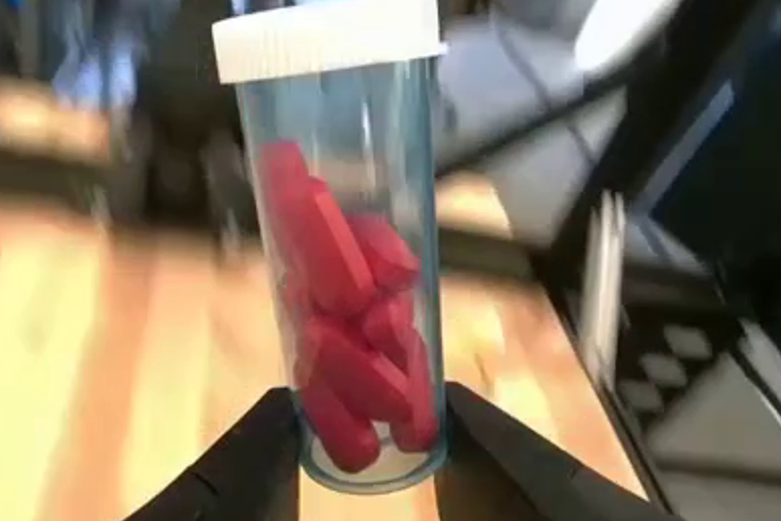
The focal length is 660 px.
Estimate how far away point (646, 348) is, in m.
0.668
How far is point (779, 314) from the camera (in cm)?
66.2
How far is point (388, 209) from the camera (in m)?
0.080
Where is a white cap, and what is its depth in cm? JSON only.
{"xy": [366, 31], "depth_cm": 6.9}
